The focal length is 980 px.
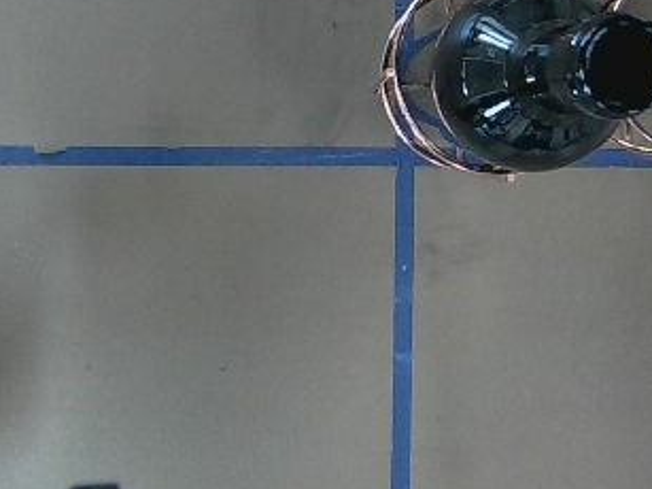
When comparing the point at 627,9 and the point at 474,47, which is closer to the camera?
the point at 474,47

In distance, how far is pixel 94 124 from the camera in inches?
19.77

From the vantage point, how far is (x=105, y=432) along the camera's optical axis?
0.52m

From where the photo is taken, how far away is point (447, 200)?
50.9 centimetres

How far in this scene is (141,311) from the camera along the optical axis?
514 millimetres

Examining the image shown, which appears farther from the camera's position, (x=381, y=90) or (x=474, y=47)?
(x=381, y=90)

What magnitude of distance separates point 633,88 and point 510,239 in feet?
0.87

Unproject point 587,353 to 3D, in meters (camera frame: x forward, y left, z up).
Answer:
(0.519, -0.136, -0.057)

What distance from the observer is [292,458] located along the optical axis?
523 millimetres

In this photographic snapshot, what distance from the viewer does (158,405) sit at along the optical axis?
1.704 ft

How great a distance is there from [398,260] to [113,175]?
153 mm

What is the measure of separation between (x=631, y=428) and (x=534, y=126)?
0.25 m

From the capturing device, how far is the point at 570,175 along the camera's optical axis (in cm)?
50.8

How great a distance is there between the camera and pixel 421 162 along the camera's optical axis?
0.51m

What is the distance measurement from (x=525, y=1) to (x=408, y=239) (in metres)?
0.20

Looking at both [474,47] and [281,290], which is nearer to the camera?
[474,47]

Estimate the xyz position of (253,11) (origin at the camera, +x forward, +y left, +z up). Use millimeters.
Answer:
(497, 37, 119)

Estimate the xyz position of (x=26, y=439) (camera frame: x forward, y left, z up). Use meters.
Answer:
(0.521, 0.153, -0.098)

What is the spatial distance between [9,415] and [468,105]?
12.16 inches

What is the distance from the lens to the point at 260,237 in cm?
51.0

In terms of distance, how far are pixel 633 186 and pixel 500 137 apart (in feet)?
0.65
